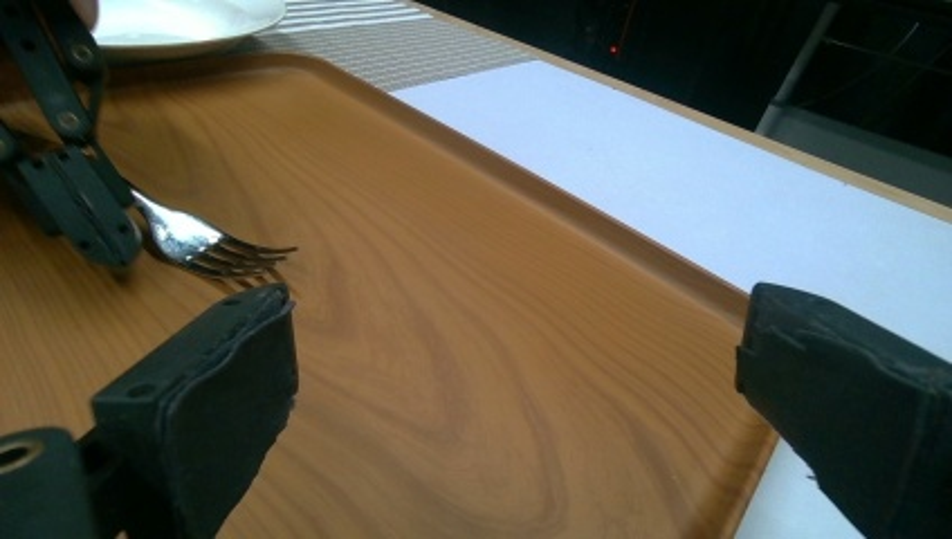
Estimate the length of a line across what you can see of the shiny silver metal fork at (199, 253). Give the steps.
Actual span ≈ 1.9 cm
Endpoints: (193, 270), (210, 226)
Span in the image = sqrt((210 - 193)^2 + (270 - 226)^2) = 47 px
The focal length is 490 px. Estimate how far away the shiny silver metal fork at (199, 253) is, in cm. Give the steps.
Depth = focal length * actual span / span in the image = 490 * 1.9 / 47 = 19.8 cm
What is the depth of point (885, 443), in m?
0.060
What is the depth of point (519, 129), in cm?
34.7
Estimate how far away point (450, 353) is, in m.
0.175
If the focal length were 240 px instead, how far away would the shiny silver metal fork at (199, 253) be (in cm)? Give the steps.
Depth = focal length * actual span / span in the image = 240 * 1.9 / 47 = 9.7 cm
